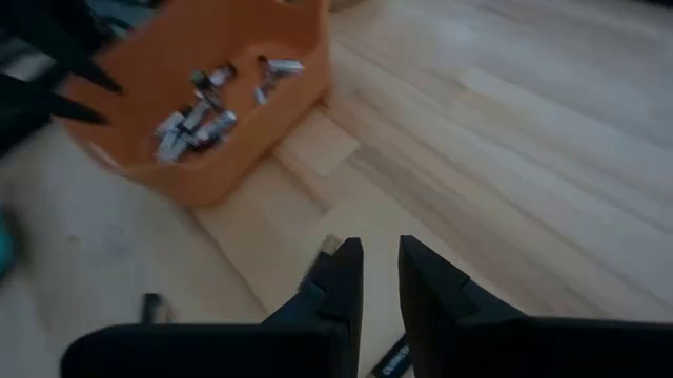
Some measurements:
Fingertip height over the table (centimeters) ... 11.6
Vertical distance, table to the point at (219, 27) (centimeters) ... 4.1
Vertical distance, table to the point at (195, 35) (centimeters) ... 5.0
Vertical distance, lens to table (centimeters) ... 22.0
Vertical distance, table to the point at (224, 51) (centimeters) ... 2.0
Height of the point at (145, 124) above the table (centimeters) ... 2.0
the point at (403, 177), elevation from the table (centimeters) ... 0.0
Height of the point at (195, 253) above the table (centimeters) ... 0.0
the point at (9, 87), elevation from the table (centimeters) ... 14.4
